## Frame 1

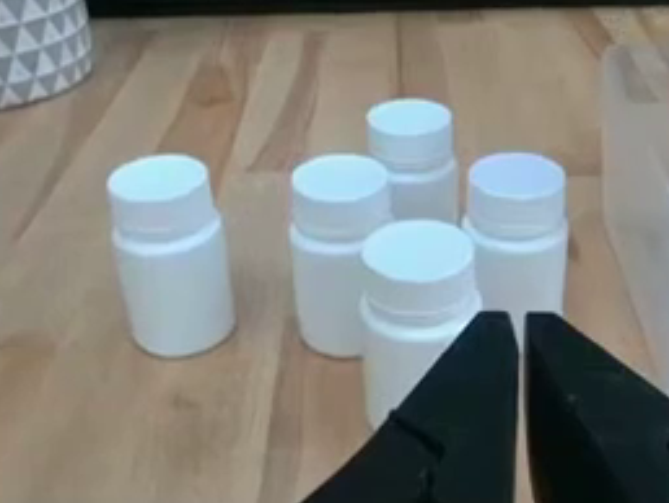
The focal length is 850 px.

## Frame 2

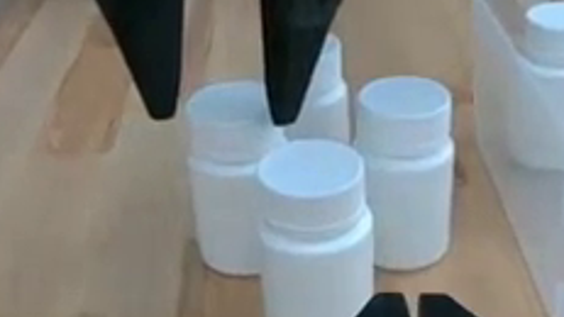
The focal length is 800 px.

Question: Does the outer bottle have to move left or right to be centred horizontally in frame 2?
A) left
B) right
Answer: A)

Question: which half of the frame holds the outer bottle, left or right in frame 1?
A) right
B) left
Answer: B)

